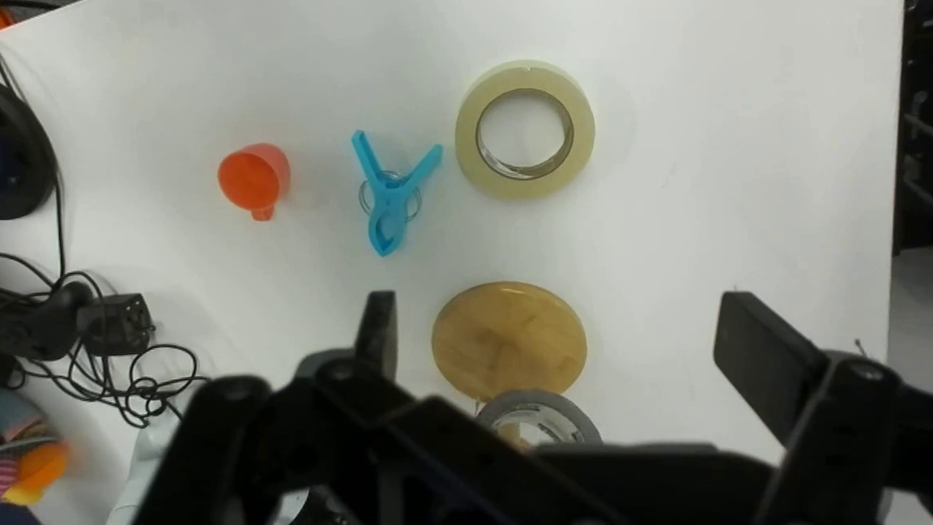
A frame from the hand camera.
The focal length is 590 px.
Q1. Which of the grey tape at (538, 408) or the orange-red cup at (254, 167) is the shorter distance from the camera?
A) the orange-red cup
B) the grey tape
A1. B

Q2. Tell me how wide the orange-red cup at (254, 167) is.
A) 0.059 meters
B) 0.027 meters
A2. A

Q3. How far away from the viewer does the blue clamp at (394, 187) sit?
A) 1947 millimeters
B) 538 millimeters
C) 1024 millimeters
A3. B

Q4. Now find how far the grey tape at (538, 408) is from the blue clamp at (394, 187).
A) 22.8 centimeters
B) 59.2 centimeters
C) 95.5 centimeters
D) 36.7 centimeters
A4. A

